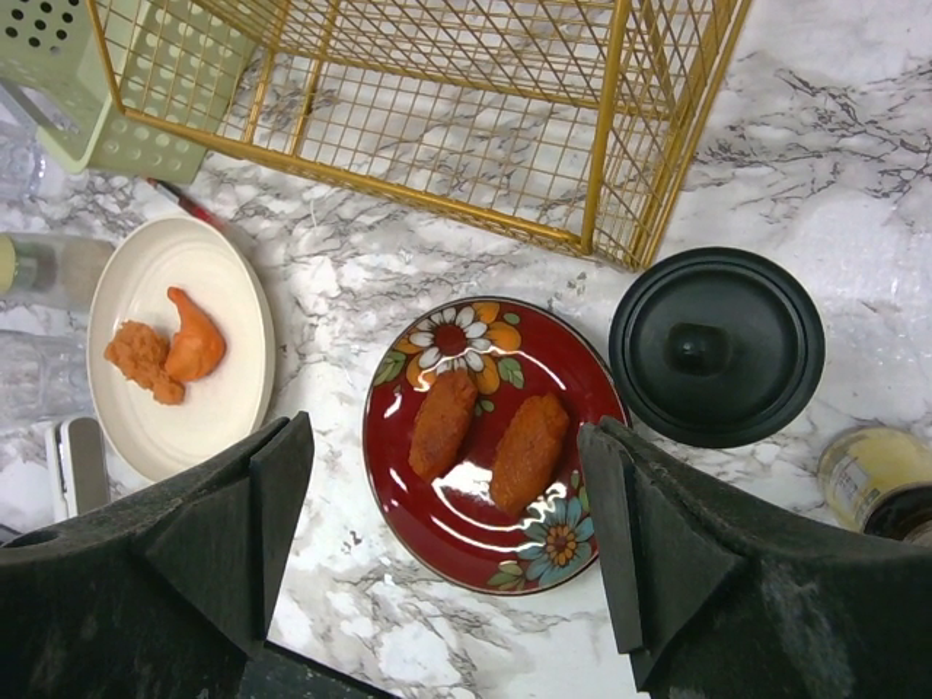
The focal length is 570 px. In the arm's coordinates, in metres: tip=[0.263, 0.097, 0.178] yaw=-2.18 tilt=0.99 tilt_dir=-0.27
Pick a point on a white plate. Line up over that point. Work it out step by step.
White plate: at (220, 415)
Going straight down, the gripper lands at: (597, 402)
Offset right in the picture: about -0.287 m
Offset up in the picture: about -0.013 m
Picture right, in the arm's axes = (cos(yaw), sin(yaw)) = (cos(-2.18), sin(-2.18)) = (-0.572, -0.820)
Picture up, in the arm's axes = (-sin(yaw), cos(yaw)) = (0.820, -0.572)
Move = offset right * picture right + offset up * picture up = -0.287 * (-0.572, -0.820) + (-0.013) * (0.820, -0.572) = (0.154, 0.243) m
Target = tip + move = (0.263, 0.097) + (0.154, 0.243) = (0.417, 0.340) m
Length of the move = sqrt(0.154^2 + 0.243^2) = 0.288 m
Already lined up (within 0.02 m)? 0.288 >= 0.02, so no
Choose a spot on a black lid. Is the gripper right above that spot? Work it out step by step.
Black lid: at (714, 345)
Going straight down, the gripper lands at: (597, 402)
Offset right in the picture: about 0.063 m
Offset up in the picture: about 0.020 m
Picture right, in the arm's axes = (cos(yaw), sin(yaw)) = (cos(-2.18), sin(-2.18)) = (-0.572, -0.820)
Picture up, in the arm's axes = (-sin(yaw), cos(yaw)) = (0.820, -0.572)
Move = offset right * picture right + offset up * picture up = 0.063 * (-0.572, -0.820) + 0.020 * (0.820, -0.572) = (-0.020, -0.063) m
Target = tip + move = (0.263, 0.097) + (-0.020, -0.063) = (0.243, 0.034) m
Length of the move = sqrt((-0.020)^2 + (-0.063)^2) = 0.066 m
Lined up (within 0.02 m)? 0.066 >= 0.02, so no
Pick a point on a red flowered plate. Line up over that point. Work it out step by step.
Red flowered plate: at (466, 516)
Going straight down, the gripper lands at: (597, 402)
Offset right in the picture: about -0.079 m
Offset up in the picture: about -0.065 m
Picture right, in the arm's axes = (cos(yaw), sin(yaw)) = (cos(-2.18), sin(-2.18)) = (-0.572, -0.820)
Picture up, in the arm's axes = (-sin(yaw), cos(yaw)) = (0.820, -0.572)
Move = offset right * picture right + offset up * picture up = -0.079 * (-0.572, -0.820) + (-0.065) * (0.820, -0.572) = (-0.008, 0.102) m
Target = tip + move = (0.263, 0.097) + (-0.008, 0.102) = (0.255, 0.199) m
Length of the move = sqrt((-0.008)^2 + 0.102^2) = 0.102 m
Already lined up (within 0.02 m)? 0.102 >= 0.02, so no
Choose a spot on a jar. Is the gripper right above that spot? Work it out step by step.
Jar: at (874, 482)
Going straight down, the gripper lands at: (597, 402)
Offset right in the picture: about 0.103 m
Offset up in the picture: about -0.022 m
Picture right, in the arm's axes = (cos(yaw), sin(yaw)) = (cos(-2.18), sin(-2.18)) = (-0.572, -0.820)
Picture up, in the arm's axes = (-sin(yaw), cos(yaw)) = (0.820, -0.572)
Move = offset right * picture right + offset up * picture up = 0.103 * (-0.572, -0.820) + (-0.022) * (0.820, -0.572) = (-0.077, -0.072) m
Target = tip + move = (0.263, 0.097) + (-0.077, -0.072) = (0.186, 0.025) m
Length of the move = sqrt((-0.077)^2 + (-0.072)^2) = 0.105 m
Lined up (within 0.02 m)? 0.105 >= 0.02, so no
